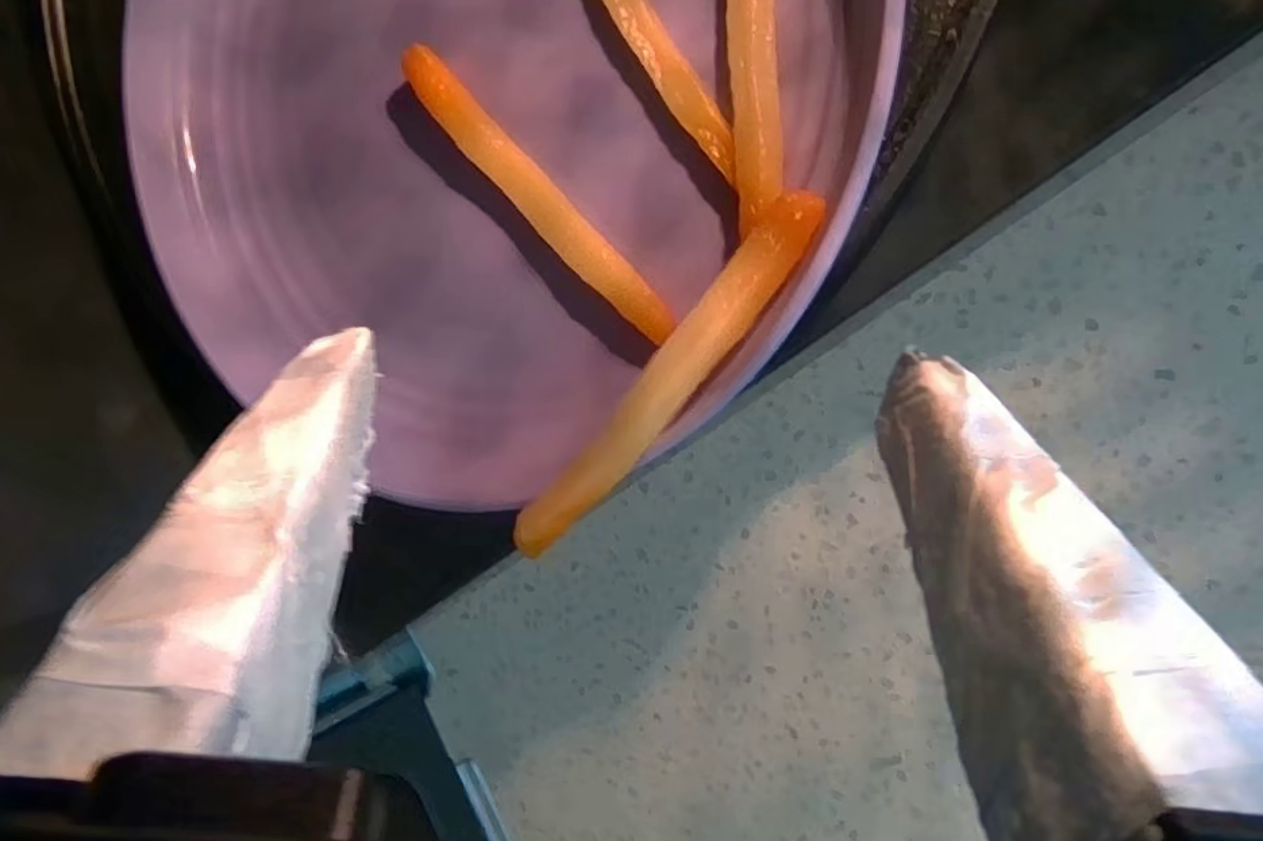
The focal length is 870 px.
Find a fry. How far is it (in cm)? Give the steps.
Position in the image: (482, 141)
Edge pixels: (404, 55), (666, 338)
Apparent span = sqrt((666 - 404)**2 + (338 - 55)**2) = 386 px
True span ~ 8.6 cm
Depth = focal length * true span / apparent span = 870 * 8.6 / 386 = 19.4 cm
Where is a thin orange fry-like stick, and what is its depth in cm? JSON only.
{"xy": [645, 33], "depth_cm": 17.4}
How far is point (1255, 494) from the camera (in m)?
0.194
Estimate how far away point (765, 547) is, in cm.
25.0
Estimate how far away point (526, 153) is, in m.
0.191
